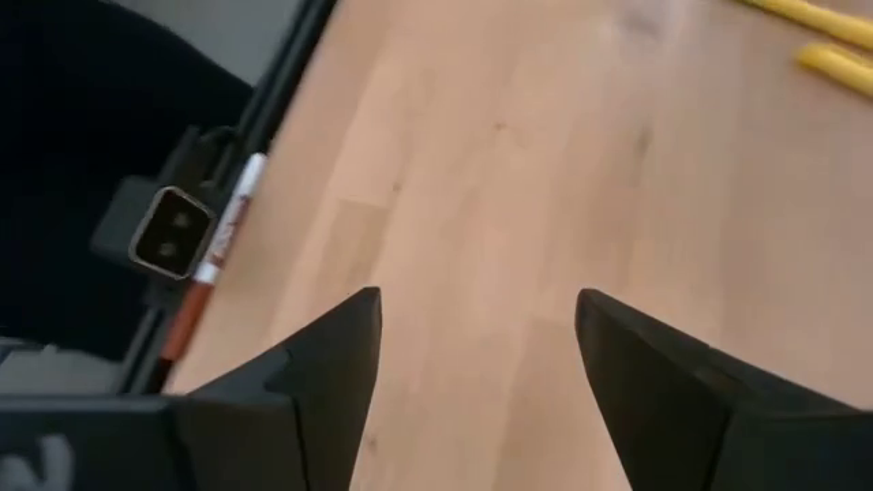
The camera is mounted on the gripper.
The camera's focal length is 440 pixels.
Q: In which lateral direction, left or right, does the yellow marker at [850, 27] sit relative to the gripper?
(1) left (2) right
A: (2) right
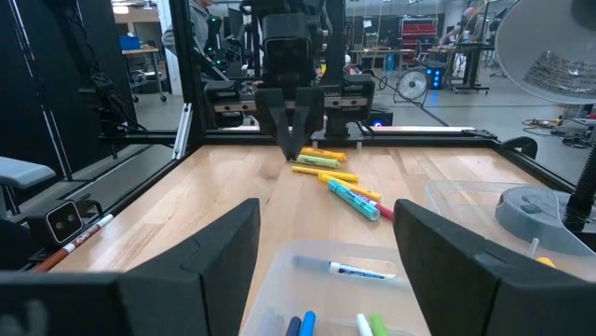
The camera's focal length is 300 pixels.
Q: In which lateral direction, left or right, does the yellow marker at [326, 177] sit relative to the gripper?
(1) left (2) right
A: (2) right
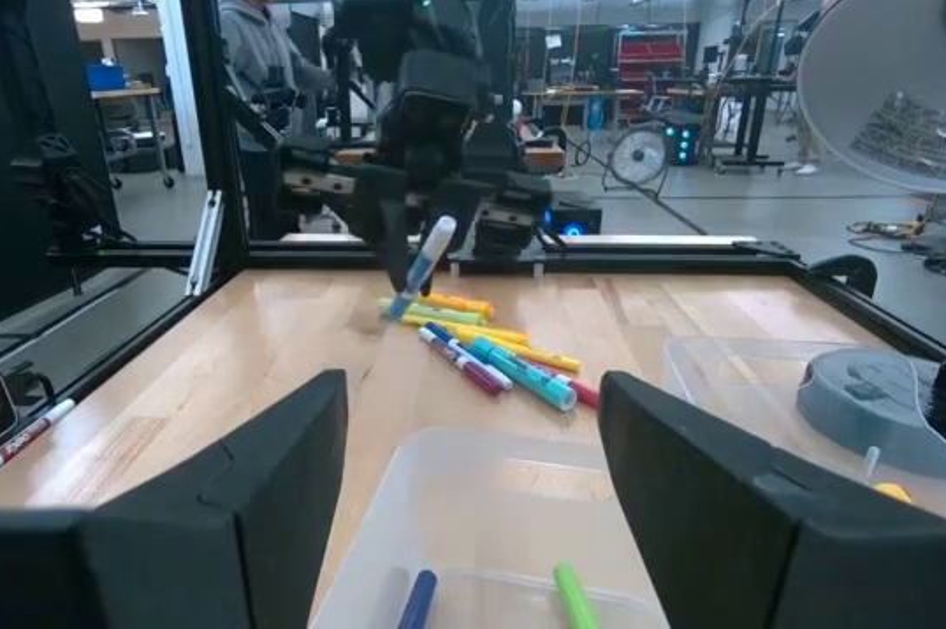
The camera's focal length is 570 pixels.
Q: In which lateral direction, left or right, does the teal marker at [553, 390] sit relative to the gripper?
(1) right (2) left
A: (1) right
